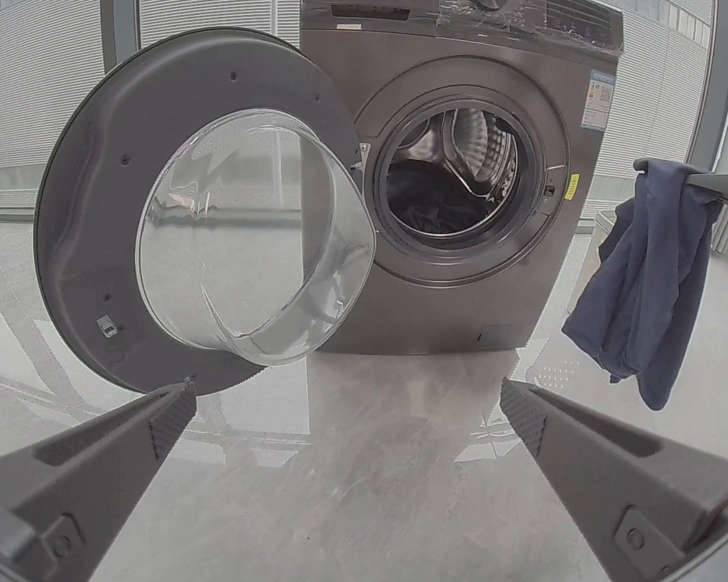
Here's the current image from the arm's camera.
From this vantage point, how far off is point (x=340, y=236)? Roughly 426 mm.
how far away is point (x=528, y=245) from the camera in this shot Roughly 656 mm.
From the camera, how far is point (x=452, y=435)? Roughly 682 mm.
